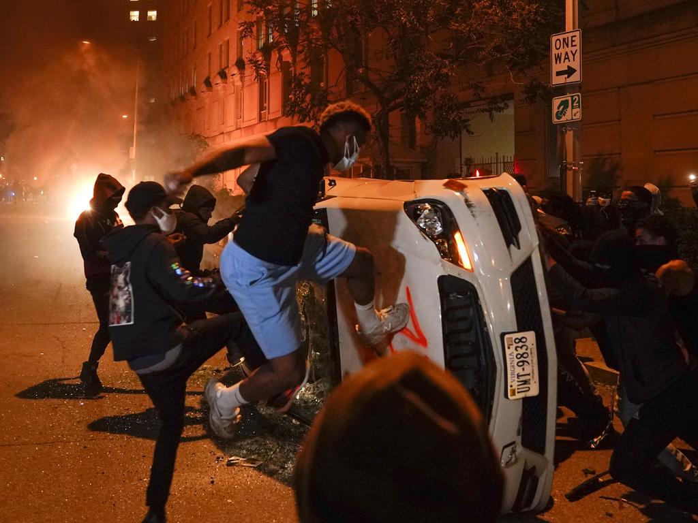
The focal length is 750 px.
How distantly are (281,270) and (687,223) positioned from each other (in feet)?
24.3

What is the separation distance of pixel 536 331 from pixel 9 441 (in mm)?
3721

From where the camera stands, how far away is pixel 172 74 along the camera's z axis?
61.8m

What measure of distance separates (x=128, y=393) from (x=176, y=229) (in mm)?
1518

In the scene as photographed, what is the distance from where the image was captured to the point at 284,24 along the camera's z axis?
1638cm

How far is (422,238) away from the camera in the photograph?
3678mm

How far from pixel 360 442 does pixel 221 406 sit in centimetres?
276

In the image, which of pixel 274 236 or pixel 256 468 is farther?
pixel 256 468

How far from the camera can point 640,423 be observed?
3725 mm

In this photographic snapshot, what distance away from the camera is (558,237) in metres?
4.98

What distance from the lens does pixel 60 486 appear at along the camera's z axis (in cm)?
436

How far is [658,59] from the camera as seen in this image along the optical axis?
49.8 feet

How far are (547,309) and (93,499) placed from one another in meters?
2.70

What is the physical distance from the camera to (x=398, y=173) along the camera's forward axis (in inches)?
756

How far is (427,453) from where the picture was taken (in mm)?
1149

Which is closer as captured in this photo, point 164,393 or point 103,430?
point 164,393

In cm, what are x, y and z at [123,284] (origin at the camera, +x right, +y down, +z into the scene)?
(-112, 11, 368)

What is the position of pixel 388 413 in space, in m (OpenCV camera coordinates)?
(0.06, 0.24, 1.16)

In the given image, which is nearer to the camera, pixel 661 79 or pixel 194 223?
pixel 194 223

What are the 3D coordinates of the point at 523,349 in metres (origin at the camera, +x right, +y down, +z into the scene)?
(0.81, 0.41, 3.46)

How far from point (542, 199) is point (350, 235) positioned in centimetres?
372

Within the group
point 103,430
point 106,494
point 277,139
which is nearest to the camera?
point 277,139

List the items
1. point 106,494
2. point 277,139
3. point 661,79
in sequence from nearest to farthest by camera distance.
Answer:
point 277,139, point 106,494, point 661,79
